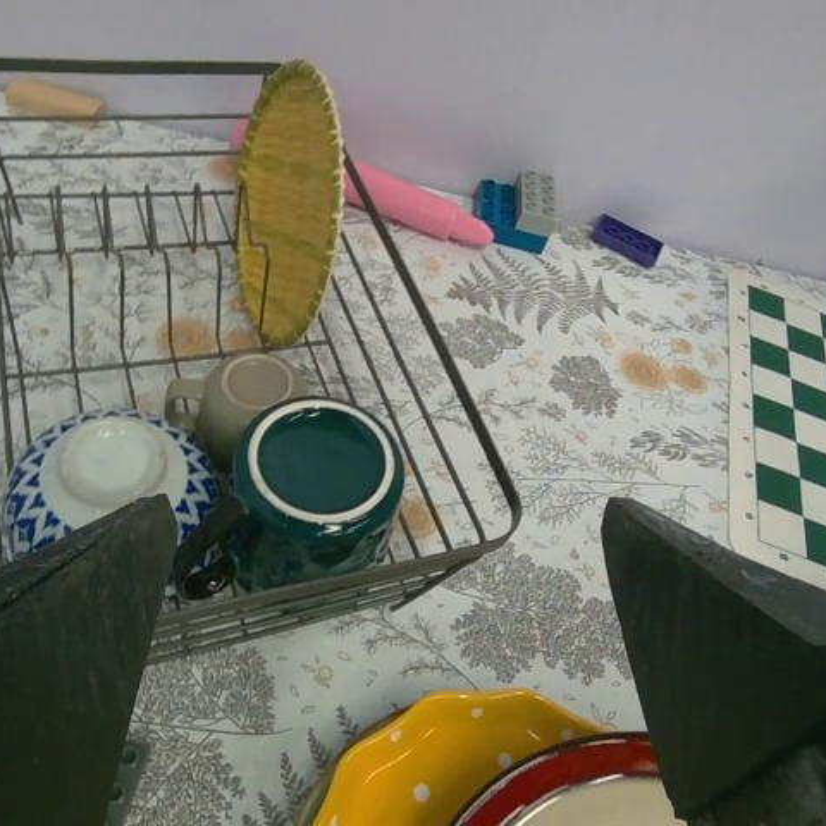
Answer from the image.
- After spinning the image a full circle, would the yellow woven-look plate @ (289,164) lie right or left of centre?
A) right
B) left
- B
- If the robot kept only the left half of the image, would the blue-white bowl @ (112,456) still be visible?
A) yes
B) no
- A
